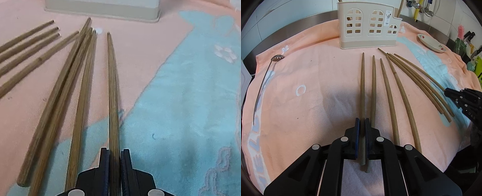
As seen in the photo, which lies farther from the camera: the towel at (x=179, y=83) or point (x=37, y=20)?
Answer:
point (x=37, y=20)
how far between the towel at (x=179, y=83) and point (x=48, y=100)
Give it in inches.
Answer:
4.8
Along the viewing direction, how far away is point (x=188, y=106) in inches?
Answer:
6.8
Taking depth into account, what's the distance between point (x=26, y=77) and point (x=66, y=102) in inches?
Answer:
2.3
